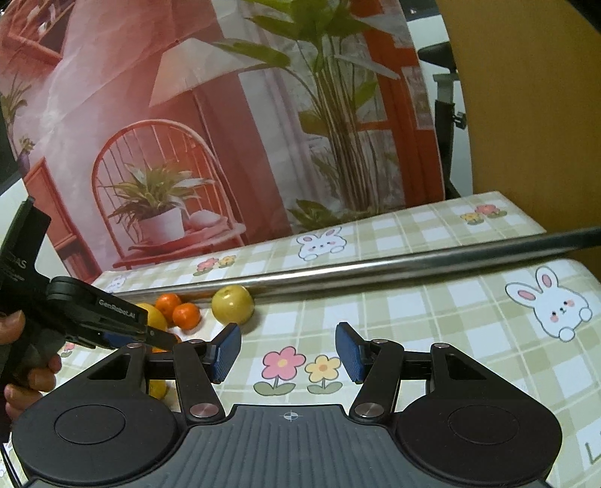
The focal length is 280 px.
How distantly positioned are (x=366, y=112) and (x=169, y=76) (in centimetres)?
44.8

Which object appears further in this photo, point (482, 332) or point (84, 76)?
point (84, 76)

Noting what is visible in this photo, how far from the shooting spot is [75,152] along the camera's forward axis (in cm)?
58.3

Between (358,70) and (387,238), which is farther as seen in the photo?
(358,70)

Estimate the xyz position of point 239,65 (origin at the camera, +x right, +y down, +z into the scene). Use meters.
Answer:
(-0.103, -0.417, 0.482)

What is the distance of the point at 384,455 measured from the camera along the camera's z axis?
0.138ft

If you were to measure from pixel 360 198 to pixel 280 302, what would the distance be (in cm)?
39.6

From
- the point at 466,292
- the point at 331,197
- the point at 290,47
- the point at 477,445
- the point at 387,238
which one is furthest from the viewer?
the point at 331,197

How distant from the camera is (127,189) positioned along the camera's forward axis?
0.65m

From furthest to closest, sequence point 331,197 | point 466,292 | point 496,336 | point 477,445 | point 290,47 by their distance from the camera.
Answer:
point 331,197, point 290,47, point 466,292, point 496,336, point 477,445

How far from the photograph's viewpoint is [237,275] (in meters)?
0.41

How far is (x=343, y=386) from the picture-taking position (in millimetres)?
204

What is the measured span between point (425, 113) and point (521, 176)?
0.27m

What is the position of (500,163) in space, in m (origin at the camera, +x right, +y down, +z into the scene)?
(0.352, -0.164, 0.346)

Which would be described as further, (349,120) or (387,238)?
(349,120)

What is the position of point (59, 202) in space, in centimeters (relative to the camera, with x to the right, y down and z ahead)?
(-73.3, -19.2, 66.2)

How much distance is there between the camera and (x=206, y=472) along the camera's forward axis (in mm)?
38

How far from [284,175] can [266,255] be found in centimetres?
26.0

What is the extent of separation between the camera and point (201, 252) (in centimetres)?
73.7

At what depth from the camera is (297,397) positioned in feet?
0.68

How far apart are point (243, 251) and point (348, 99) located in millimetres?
381

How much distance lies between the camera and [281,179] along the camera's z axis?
0.62 metres

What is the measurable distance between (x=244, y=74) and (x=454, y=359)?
0.62 metres
